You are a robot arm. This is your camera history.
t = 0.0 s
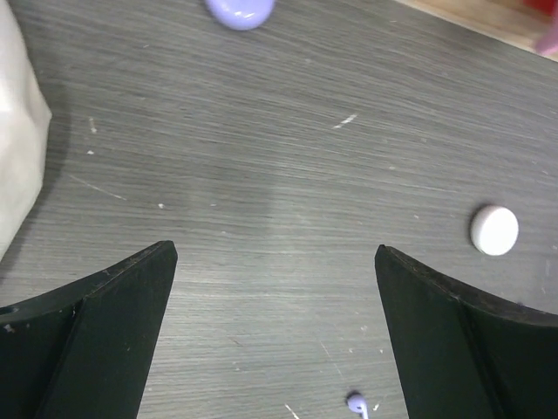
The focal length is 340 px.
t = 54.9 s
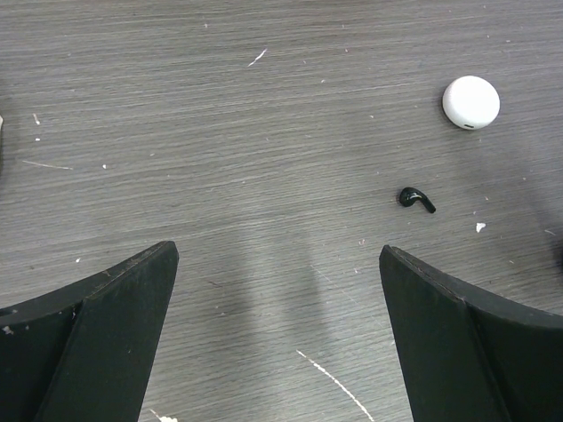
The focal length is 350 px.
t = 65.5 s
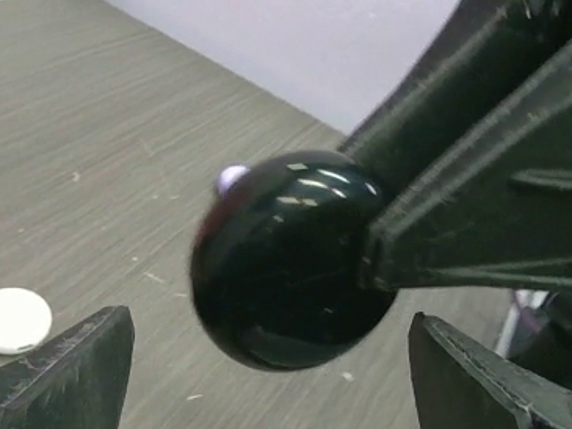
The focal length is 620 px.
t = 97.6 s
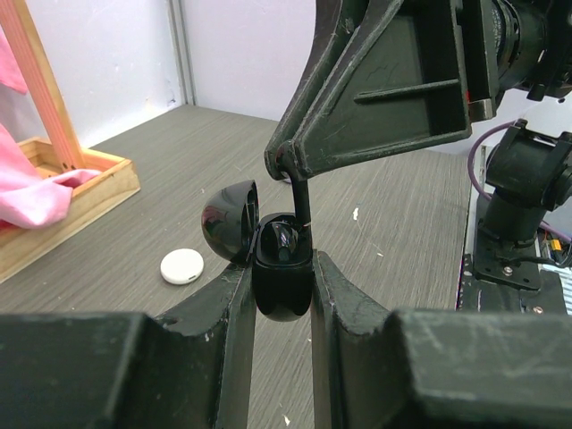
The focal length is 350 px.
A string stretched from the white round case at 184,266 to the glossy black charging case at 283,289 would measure three hundred twenty millimetres.
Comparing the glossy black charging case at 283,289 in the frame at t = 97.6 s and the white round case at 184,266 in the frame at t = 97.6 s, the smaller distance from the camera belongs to the glossy black charging case.
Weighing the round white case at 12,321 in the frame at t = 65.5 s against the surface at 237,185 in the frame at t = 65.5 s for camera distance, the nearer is the surface at 237,185 in the frame at t = 65.5 s.
